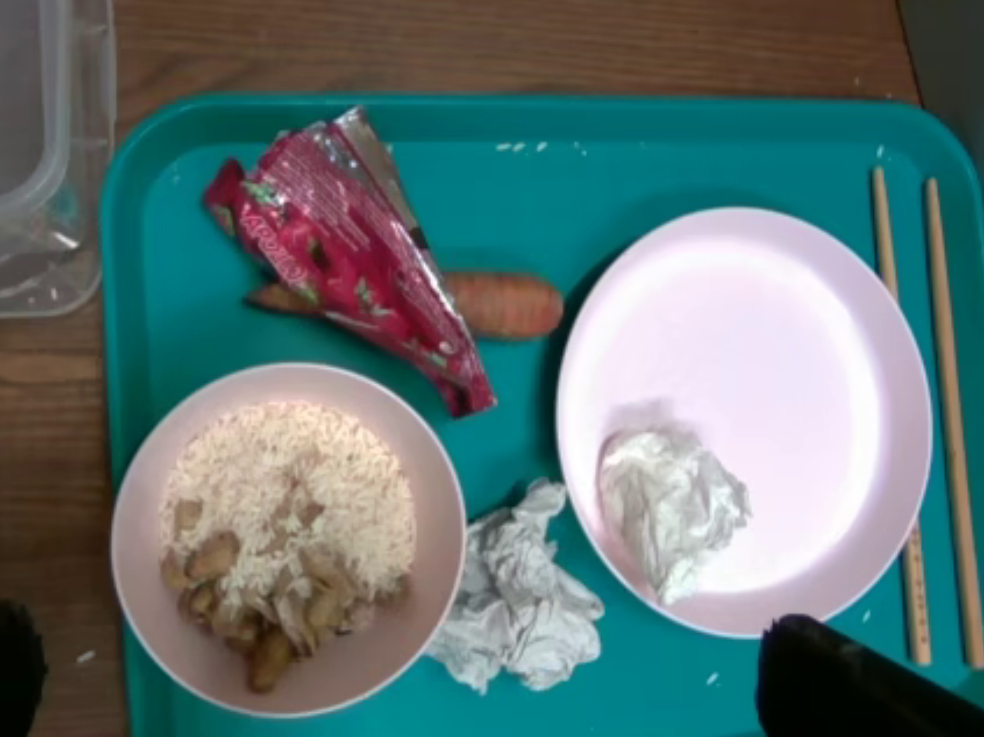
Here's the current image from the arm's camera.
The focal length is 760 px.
The depth of the teal tray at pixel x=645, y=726 is 32.8 cm.
From the fingertips, the distance to the bowl at pixel x=366, y=656 comes to 19.2 cm.
Relative to my fingers, the teal tray is on my right.
In the tool frame, the up-or-down offset from the tool line to the teal tray is 20.9 cm down.
